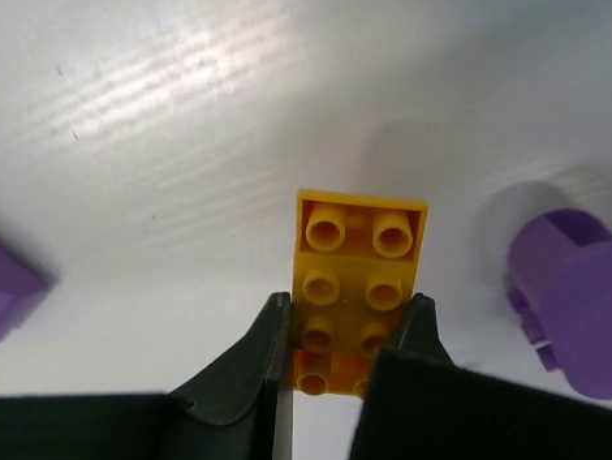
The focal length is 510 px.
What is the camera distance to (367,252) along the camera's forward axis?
129 mm

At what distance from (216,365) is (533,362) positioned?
6.18 inches

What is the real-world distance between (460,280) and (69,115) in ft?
0.481

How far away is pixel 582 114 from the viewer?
6.46 inches

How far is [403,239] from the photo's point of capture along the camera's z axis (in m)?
0.127

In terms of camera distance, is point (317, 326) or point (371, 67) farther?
point (371, 67)

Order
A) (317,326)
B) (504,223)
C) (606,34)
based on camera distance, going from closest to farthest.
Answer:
(317,326), (606,34), (504,223)

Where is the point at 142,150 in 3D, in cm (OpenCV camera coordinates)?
(-5.4, -2.6, 17.5)

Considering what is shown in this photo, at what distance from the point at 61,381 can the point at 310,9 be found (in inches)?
6.79

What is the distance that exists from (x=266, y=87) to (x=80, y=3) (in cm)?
6.0

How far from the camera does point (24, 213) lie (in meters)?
0.185

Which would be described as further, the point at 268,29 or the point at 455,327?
the point at 455,327

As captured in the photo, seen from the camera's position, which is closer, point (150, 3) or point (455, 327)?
point (150, 3)

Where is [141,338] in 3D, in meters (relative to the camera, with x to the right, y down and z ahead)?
(-0.064, 0.043, 0.203)

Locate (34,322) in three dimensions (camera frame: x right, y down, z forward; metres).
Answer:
(-0.105, 0.036, 0.202)

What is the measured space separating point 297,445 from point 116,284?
0.131m

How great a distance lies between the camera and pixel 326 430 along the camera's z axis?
4.0 centimetres

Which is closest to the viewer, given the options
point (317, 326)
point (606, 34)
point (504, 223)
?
point (317, 326)

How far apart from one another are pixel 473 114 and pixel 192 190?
9.8 centimetres

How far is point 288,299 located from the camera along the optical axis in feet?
0.445

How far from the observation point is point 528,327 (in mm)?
168

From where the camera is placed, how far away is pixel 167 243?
0.187 meters

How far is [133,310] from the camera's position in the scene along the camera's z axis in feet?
0.651
